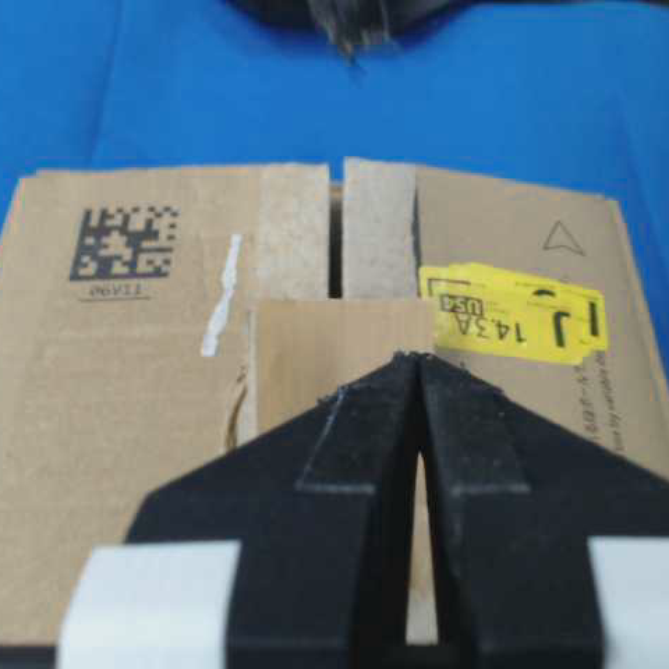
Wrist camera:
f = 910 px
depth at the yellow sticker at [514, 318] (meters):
0.287
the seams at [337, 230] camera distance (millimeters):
295
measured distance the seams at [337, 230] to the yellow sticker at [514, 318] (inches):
2.5
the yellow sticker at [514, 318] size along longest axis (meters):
0.058
